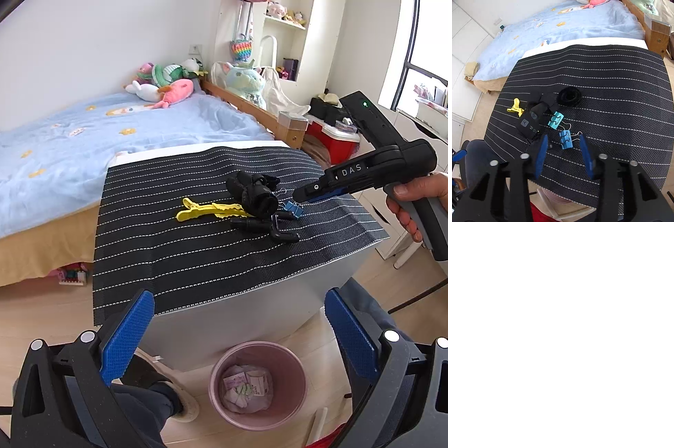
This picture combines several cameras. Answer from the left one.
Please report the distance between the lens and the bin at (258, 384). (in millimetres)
Depth: 442 mm.
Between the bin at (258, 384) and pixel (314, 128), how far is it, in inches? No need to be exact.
Best guess: 66 in.
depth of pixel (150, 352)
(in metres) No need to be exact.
Around 0.27 m.
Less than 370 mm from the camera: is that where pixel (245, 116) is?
no
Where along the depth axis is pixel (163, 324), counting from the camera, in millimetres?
194 mm from the camera.
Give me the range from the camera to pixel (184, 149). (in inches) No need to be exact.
It's about 16 in away.
